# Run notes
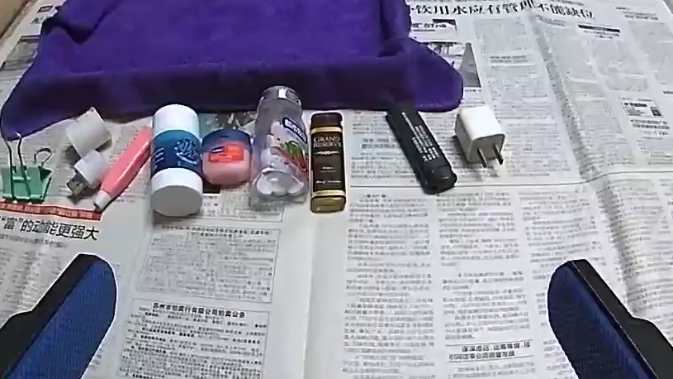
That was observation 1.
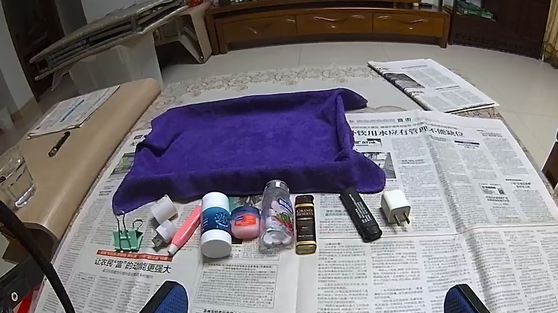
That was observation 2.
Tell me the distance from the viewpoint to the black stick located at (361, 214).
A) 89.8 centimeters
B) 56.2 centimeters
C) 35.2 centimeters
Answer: C
